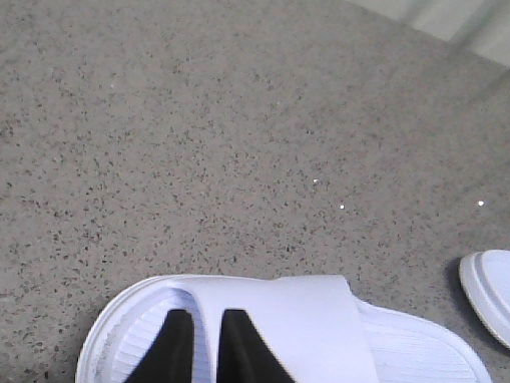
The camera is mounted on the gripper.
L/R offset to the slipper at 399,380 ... Right 3.8 inches.
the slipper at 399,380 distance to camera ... 9.9 inches.
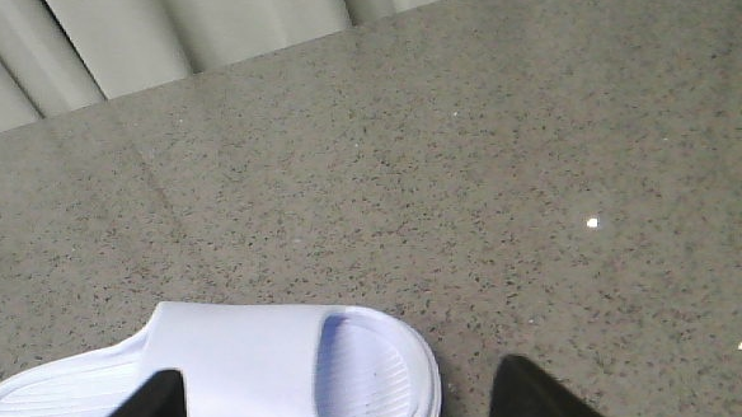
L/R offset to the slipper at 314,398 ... Left 0.4 inches.
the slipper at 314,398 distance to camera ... 9.8 inches.
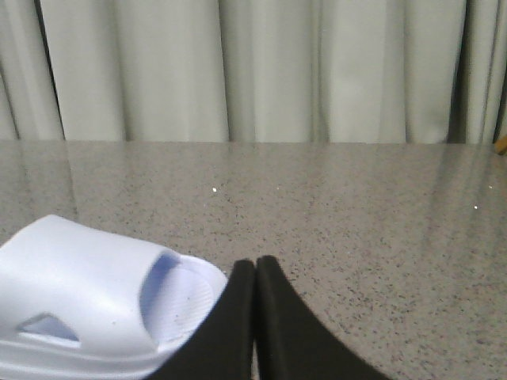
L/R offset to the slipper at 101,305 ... Left 3.1 inches.
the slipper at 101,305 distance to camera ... 7.7 inches.
